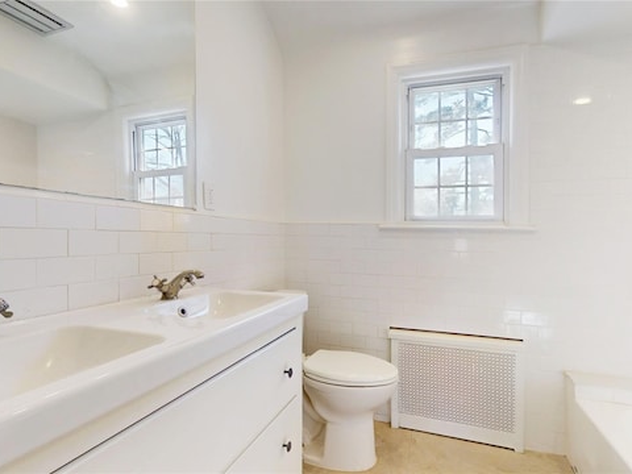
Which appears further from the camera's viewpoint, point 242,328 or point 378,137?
point 378,137

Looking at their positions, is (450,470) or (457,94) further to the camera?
(457,94)

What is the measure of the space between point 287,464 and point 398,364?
968 millimetres

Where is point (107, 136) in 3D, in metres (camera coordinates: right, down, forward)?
(-0.68, -0.33, 1.18)

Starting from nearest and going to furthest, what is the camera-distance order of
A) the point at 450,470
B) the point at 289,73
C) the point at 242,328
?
the point at 242,328 → the point at 450,470 → the point at 289,73

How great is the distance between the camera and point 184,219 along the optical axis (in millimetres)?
1454

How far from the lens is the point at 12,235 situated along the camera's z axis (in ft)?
2.92

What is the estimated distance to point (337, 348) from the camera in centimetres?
219

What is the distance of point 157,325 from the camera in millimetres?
855

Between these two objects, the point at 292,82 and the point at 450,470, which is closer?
the point at 450,470

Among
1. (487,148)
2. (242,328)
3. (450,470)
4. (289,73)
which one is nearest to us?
(242,328)

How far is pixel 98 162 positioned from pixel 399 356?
1.73 m

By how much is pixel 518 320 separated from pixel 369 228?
0.96m

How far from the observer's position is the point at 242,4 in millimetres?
1919

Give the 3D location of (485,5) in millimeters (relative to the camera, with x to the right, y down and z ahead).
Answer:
(922, -1254, 1864)

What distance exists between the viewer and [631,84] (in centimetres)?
167

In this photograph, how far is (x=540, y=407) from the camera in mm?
1796

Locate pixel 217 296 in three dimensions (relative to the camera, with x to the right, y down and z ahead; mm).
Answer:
(-380, 234, 1387)

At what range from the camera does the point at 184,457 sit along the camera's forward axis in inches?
28.5

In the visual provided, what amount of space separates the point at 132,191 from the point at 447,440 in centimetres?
195

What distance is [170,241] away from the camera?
1381 mm

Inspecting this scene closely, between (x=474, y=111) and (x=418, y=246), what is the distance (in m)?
0.87

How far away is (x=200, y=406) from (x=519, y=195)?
1.81 metres
